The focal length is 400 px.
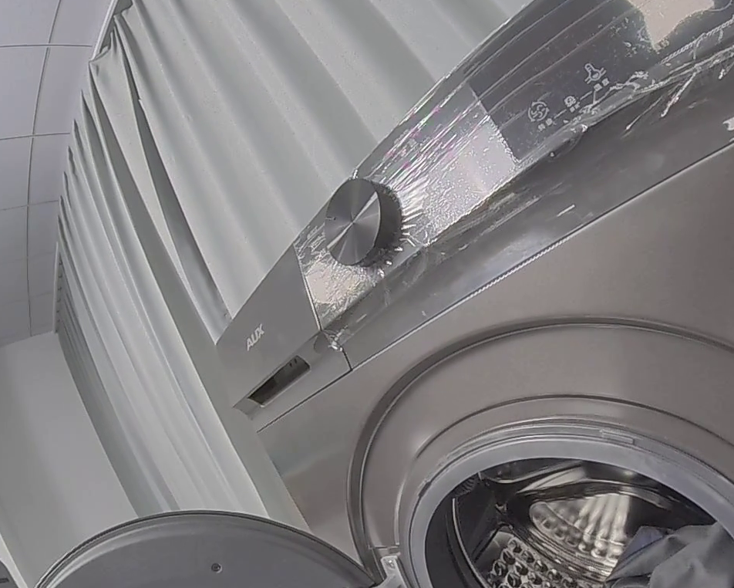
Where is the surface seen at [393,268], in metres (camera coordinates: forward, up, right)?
(0.270, 0.017, 0.017)

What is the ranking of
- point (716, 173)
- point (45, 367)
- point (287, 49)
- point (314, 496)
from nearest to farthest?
point (716, 173) < point (314, 496) < point (287, 49) < point (45, 367)

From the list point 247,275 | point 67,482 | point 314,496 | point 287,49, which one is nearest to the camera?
point 314,496

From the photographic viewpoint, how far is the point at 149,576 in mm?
283

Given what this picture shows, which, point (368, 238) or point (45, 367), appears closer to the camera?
point (368, 238)

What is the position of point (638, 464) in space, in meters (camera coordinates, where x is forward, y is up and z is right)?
(0.189, -0.091, 0.160)

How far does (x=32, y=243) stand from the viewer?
2699mm

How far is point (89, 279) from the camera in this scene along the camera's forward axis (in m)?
2.098

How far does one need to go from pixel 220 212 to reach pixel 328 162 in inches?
19.89

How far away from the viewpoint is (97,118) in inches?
67.53

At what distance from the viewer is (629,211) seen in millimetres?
180

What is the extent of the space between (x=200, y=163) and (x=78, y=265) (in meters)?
1.524

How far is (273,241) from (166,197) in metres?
0.606

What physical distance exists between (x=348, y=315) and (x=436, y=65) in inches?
30.93

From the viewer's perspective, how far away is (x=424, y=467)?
30.7 cm

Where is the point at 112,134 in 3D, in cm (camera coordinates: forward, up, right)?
(169.5, 78.8, -115.6)

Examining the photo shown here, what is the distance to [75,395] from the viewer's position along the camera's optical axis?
339.0 centimetres

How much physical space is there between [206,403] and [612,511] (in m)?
1.306

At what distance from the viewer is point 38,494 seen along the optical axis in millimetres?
2700

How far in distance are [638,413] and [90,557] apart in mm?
464

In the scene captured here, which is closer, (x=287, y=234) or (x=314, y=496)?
(x=314, y=496)

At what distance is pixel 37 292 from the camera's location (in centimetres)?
314.0

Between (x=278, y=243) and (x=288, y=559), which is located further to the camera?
(x=278, y=243)
